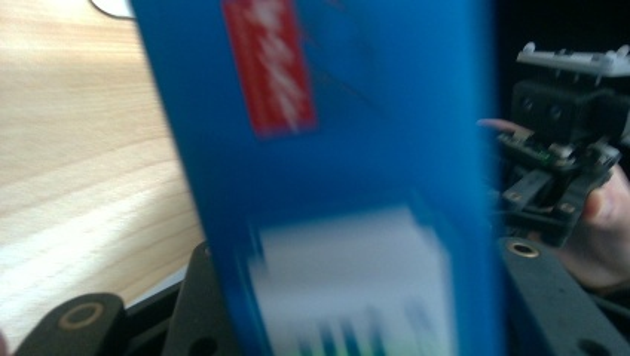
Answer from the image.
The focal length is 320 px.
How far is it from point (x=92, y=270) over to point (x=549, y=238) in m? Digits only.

0.192

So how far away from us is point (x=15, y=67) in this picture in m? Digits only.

0.140

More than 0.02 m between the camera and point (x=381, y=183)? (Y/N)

Y.

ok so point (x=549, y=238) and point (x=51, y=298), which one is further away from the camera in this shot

point (x=549, y=238)

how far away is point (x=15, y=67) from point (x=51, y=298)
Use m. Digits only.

0.103

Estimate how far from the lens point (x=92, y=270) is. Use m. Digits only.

0.122

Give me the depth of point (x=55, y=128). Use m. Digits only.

0.138

